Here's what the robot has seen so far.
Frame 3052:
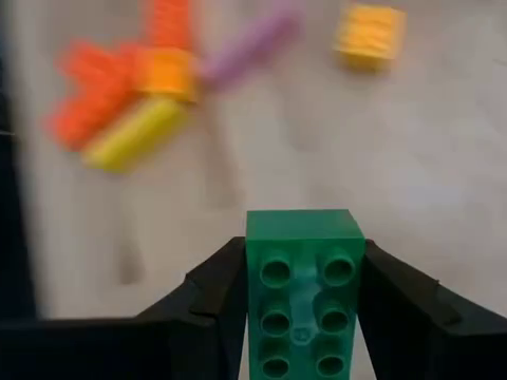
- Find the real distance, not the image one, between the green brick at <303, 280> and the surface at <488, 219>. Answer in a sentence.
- The green brick at <303, 280> and the surface at <488, 219> sit about 15.5cm from each other.
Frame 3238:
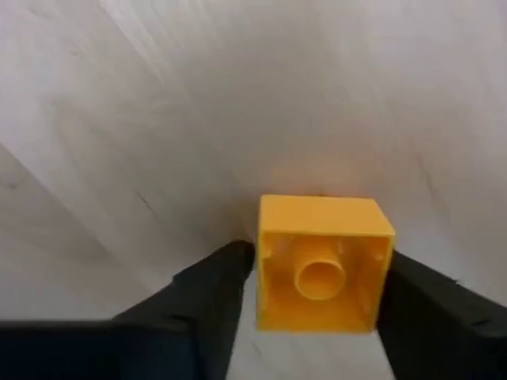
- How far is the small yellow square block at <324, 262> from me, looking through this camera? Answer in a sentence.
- The small yellow square block at <324, 262> appears at a camera distance of 7.5cm.
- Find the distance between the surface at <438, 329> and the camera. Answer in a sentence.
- From where the picture was taken, the surface at <438, 329> is about 6.3cm away.
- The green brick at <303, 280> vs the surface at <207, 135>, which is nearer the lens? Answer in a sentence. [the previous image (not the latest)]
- When the green brick at <303, 280> and the surface at <207, 135> are compared by distance to the camera, the closer is the green brick at <303, 280>.
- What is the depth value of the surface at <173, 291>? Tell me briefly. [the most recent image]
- The surface at <173, 291> sits 6.8cm from the camera.
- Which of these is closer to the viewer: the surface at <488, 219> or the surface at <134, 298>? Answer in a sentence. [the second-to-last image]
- Checking the surface at <488, 219> against the surface at <134, 298>, the one with less depth is the surface at <488, 219>.
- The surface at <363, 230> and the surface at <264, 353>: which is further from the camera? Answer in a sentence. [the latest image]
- Between the surface at <363, 230> and the surface at <264, 353>, the object deeper in the scene is the surface at <264, 353>.
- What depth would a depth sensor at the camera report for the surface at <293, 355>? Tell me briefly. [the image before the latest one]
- From the lens, the surface at <293, 355> is about 9.5cm away.
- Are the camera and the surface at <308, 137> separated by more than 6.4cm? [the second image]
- yes
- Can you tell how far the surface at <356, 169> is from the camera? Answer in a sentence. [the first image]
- The image puts the surface at <356, 169> at a depth of 21.5cm.
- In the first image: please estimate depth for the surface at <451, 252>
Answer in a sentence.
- Along the camera's viewing axis, the surface at <451, 252> is 19.0cm out.
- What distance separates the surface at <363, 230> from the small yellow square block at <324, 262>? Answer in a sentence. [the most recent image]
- The small yellow square block at <324, 262> lies at a distance from the surface at <363, 230> of about 1.1cm.
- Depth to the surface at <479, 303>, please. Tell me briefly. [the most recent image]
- The surface at <479, 303> sits 6.2cm from the camera.
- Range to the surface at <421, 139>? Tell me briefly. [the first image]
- Measured from the camera, the surface at <421, 139> is 20.5cm away.
